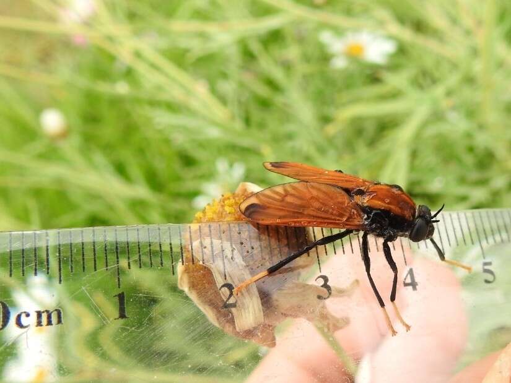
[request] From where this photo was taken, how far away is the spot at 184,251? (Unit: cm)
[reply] 8.0 cm
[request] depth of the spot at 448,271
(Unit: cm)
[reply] 8.6 cm
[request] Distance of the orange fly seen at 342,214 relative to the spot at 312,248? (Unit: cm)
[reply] 0.5 cm
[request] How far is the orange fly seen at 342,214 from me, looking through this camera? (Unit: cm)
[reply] 8.2 cm
